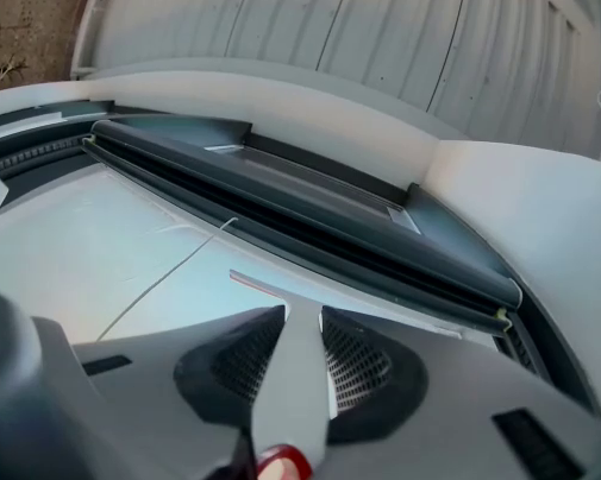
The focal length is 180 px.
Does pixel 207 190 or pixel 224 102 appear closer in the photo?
pixel 207 190

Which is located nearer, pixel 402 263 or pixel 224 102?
pixel 402 263

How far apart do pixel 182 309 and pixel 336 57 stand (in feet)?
4.42

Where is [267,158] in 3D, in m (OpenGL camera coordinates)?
(-0.156, 0.375, -0.772)

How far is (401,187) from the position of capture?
2.516 feet

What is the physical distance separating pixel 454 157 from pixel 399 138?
0.859 feet

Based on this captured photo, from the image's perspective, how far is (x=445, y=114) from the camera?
0.73m

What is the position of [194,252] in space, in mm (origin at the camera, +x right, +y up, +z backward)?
(-134, -18, -211)

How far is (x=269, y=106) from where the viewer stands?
2.458ft

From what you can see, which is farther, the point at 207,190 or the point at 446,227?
the point at 446,227

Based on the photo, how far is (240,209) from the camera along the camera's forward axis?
0.586 ft

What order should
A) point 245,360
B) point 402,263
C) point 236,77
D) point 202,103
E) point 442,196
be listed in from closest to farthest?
point 245,360, point 402,263, point 442,196, point 236,77, point 202,103

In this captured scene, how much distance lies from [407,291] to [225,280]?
0.613ft

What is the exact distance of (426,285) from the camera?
0.538 feet

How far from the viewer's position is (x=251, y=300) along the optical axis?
176mm

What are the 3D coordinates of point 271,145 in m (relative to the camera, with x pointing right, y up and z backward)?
(-0.146, 0.472, -0.822)

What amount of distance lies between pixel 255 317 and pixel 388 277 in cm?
12.7

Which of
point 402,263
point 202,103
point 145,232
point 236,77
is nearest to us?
point 402,263

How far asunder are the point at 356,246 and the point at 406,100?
3.810 ft

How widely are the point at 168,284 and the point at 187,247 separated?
0.07 m

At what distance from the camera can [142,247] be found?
0.622 feet

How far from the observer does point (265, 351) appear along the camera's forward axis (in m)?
0.10

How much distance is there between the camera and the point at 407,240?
16.9 centimetres
